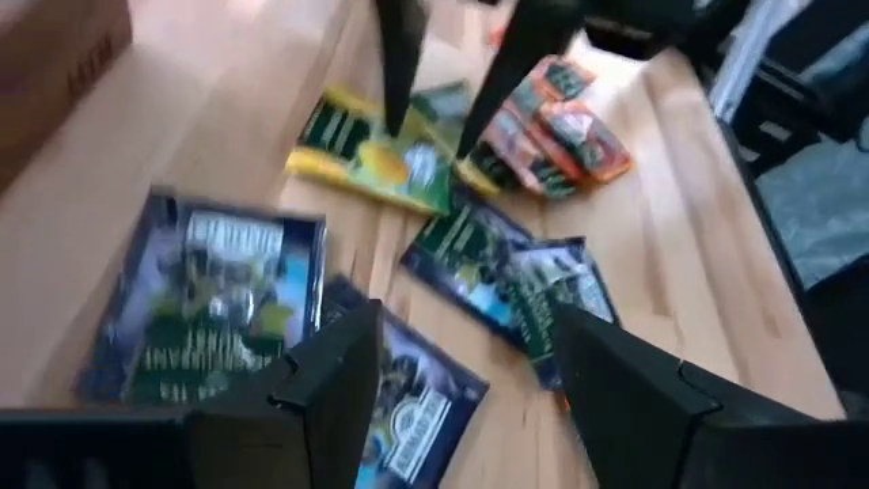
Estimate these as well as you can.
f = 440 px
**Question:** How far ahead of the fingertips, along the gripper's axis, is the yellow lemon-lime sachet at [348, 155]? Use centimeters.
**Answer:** 12 cm

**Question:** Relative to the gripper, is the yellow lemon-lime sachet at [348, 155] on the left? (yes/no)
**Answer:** Yes

